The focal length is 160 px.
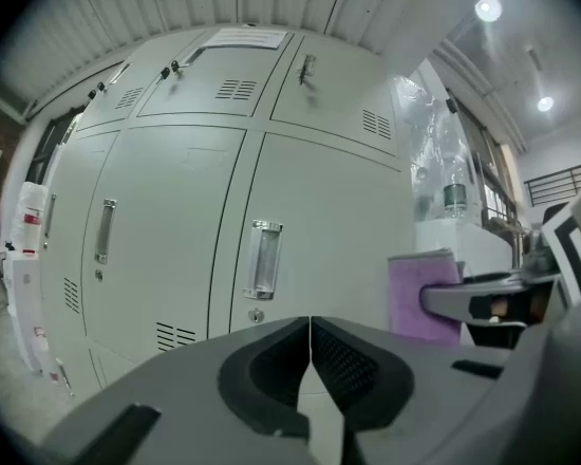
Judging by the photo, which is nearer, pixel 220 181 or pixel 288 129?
pixel 220 181

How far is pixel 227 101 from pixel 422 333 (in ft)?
1.484

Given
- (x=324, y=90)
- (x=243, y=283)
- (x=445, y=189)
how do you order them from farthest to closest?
(x=445, y=189), (x=324, y=90), (x=243, y=283)

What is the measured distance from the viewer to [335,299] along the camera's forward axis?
21.8cm

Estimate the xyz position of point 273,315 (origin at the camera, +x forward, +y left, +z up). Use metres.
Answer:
(0.206, 0.026, -0.115)

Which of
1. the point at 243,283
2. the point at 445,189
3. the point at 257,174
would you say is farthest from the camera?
the point at 445,189

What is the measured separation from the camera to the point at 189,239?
20.7 centimetres

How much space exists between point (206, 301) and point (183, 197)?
153mm

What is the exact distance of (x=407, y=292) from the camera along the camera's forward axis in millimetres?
143

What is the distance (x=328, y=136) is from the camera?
0.251 metres

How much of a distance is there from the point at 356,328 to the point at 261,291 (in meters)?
0.151

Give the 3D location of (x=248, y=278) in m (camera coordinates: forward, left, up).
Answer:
(0.209, 0.057, -0.062)

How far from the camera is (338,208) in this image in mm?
236

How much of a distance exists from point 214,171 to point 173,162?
77mm

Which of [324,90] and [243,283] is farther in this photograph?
[324,90]

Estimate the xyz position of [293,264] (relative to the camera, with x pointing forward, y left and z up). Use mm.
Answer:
(218, -3, -45)

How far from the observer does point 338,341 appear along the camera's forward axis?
0.231ft

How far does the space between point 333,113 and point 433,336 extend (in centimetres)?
38.0

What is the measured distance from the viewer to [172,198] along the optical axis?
210 mm

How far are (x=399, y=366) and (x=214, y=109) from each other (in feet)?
1.241

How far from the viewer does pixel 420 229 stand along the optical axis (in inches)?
10.20

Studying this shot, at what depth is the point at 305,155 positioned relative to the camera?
0.792ft

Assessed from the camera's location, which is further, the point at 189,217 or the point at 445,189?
the point at 445,189
